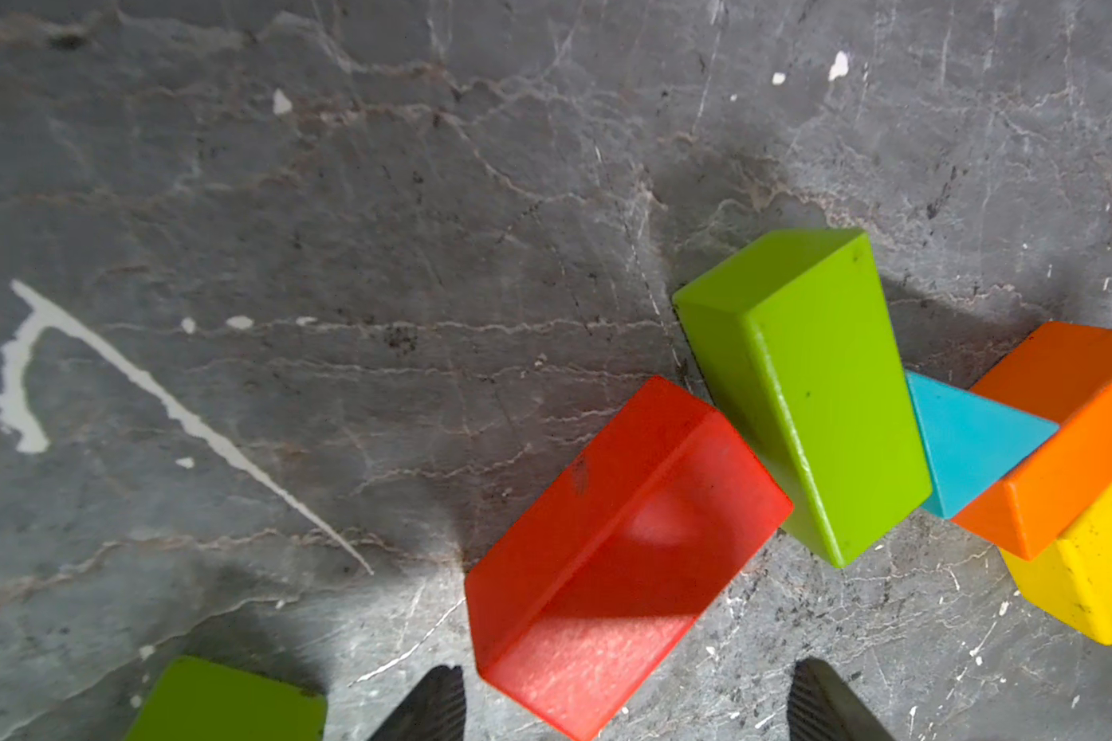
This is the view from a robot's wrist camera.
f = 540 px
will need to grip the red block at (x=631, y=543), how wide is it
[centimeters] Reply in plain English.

The real width of the red block at (x=631, y=543) is roughly 3.8 centimeters.

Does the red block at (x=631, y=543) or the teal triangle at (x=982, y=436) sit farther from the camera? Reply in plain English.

Looking at the red block at (x=631, y=543) and the teal triangle at (x=982, y=436), the one further back is the teal triangle.

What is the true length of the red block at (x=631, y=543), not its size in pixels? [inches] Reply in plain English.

In real life, the red block at (x=631, y=543) is about 2.3 inches long.

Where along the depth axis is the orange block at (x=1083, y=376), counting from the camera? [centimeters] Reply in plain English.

The estimated depth of the orange block at (x=1083, y=376) from the camera is 14.0 centimeters.

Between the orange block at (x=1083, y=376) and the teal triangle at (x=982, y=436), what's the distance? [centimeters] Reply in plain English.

The distance from the orange block at (x=1083, y=376) to the teal triangle at (x=982, y=436) is 4.6 centimeters.

